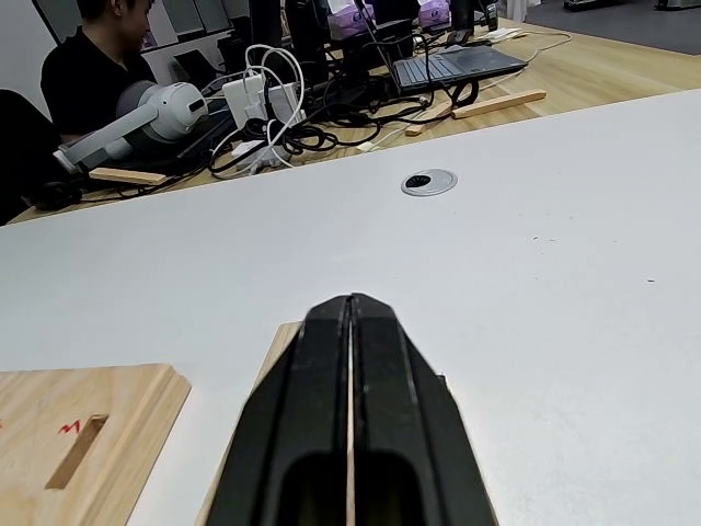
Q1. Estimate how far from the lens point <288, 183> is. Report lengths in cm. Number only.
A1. 41.3

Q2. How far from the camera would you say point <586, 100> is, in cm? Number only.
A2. 42.9

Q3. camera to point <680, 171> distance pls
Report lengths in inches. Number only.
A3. 10.3

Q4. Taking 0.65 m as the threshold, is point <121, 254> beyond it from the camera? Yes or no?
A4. no

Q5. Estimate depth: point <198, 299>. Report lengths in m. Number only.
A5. 0.271

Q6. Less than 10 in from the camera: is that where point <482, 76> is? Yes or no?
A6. no

